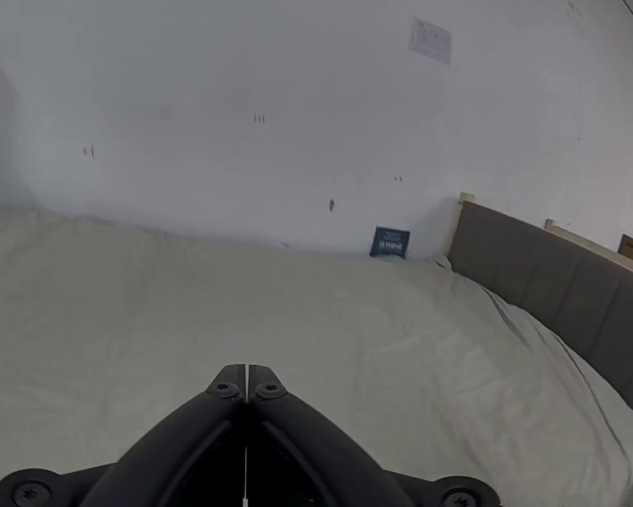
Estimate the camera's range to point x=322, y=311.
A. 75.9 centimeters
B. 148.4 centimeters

A. 75.9 centimeters

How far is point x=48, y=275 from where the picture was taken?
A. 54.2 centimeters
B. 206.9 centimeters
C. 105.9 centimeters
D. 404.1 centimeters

A. 54.2 centimeters

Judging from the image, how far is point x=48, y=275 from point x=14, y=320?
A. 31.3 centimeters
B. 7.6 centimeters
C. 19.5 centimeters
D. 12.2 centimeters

C. 19.5 centimeters

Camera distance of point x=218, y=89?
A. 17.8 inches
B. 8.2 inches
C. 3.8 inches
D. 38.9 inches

D. 38.9 inches

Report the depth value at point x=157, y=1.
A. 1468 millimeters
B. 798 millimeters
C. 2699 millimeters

B. 798 millimeters

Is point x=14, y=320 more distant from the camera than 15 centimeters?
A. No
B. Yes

B. Yes

